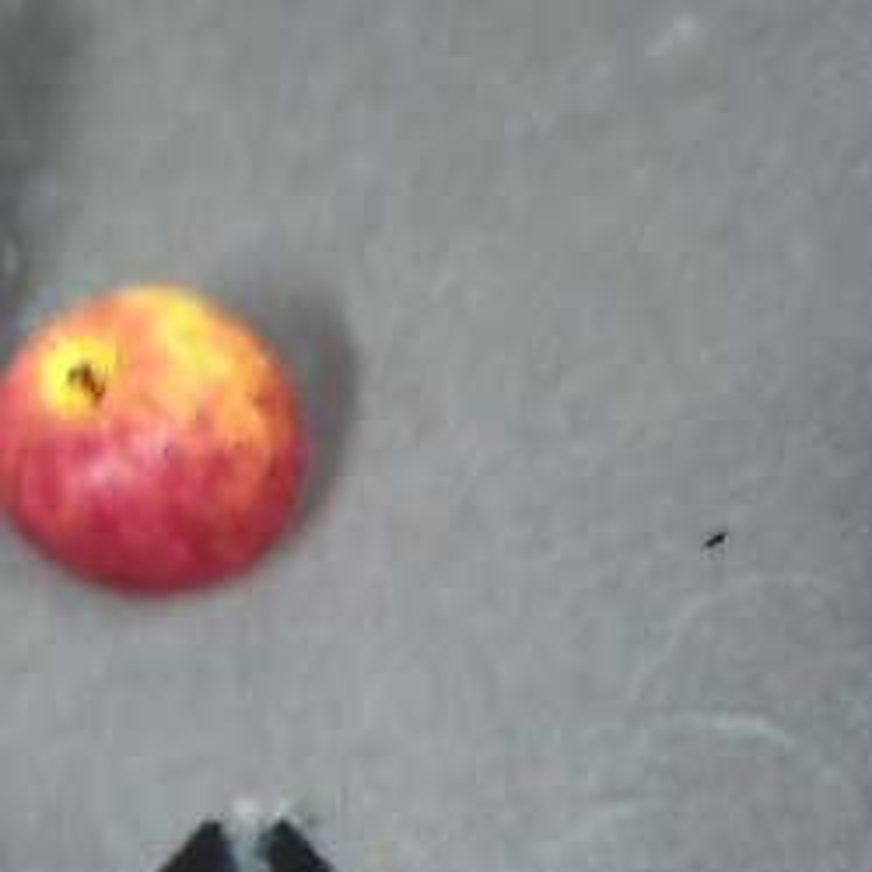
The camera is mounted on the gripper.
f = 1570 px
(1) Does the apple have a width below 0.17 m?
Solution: Yes.
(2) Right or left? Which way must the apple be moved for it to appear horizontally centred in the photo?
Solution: Right.
